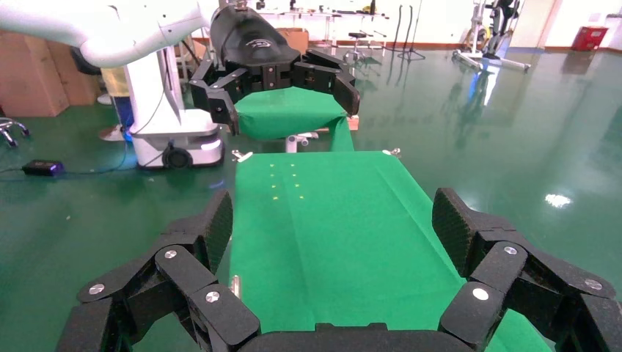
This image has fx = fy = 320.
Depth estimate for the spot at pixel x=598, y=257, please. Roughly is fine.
About 1.4 m.
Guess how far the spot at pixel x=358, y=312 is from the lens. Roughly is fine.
About 0.6 m.
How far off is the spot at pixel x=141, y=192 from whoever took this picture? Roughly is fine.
About 1.6 m.
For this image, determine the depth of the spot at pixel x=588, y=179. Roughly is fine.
About 1.8 m.
